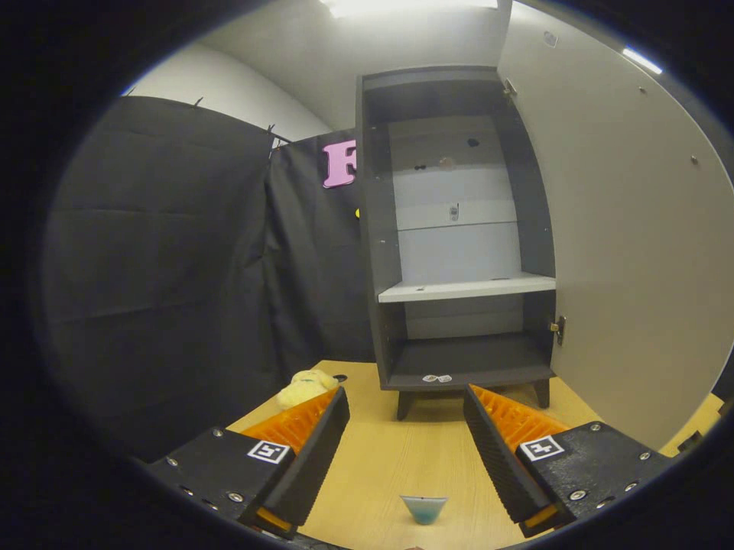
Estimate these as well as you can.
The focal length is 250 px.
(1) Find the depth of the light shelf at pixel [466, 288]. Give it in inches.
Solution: Its depth is about 16.8 in.
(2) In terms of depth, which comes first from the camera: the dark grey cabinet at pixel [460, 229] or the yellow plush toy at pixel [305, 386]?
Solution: The yellow plush toy is nearer.
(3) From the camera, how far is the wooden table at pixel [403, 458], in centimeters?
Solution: 31.4 cm, roughly.
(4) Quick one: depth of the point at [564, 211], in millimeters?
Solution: It's about 290 mm away.
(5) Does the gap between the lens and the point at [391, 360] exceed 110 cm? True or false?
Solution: False
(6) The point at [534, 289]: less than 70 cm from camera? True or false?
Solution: True
